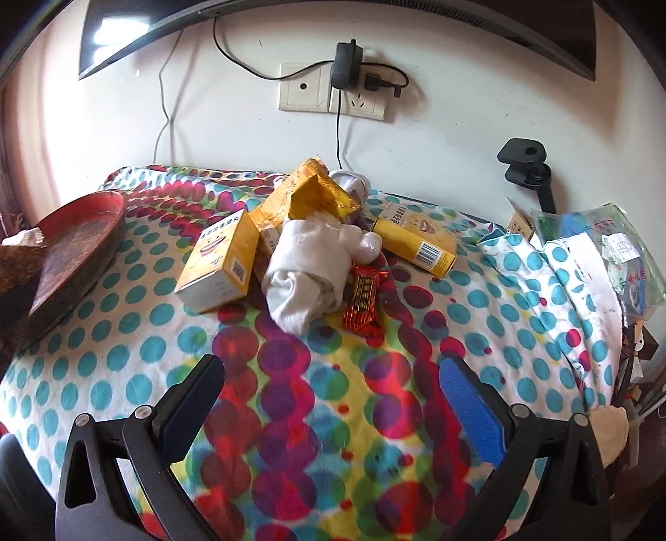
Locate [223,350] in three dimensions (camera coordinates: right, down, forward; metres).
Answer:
(-0.077, 0.048, 0.167)

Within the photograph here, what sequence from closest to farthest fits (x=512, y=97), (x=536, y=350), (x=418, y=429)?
(x=418, y=429), (x=536, y=350), (x=512, y=97)

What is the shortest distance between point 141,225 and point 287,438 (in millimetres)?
330

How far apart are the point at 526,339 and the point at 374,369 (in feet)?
0.531

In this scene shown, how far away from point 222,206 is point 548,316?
426mm

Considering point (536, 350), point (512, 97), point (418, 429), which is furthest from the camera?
point (512, 97)

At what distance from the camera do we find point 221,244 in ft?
0.603

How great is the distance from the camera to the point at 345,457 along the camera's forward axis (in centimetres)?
12.2

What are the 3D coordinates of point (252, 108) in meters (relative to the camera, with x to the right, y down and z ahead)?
(-0.138, -0.299, 0.351)

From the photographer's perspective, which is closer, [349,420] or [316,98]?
[349,420]

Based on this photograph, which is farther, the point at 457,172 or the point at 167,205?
the point at 457,172

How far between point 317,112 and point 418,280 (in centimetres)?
30.5

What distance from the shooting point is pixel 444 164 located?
35.2cm

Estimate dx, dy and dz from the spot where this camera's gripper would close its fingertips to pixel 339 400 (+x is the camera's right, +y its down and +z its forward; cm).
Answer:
(0.3, 3.7, 2.0)

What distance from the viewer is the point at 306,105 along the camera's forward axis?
33.0cm

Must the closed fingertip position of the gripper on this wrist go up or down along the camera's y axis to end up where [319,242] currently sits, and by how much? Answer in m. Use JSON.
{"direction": "up", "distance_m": 0.066}

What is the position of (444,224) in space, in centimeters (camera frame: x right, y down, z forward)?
(16.1, -8.3, 33.5)

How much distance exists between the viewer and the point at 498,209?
1.214ft

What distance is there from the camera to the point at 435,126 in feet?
1.038

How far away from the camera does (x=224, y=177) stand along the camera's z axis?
404mm

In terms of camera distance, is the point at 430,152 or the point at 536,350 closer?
the point at 536,350

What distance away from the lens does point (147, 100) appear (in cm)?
34.1

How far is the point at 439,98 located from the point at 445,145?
7.8 centimetres

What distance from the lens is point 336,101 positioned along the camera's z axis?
318mm

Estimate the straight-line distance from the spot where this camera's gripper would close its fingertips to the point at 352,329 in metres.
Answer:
0.061

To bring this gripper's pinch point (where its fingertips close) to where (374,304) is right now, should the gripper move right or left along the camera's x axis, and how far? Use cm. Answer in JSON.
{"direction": "right", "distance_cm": 3.0}

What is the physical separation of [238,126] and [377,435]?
19.13 inches
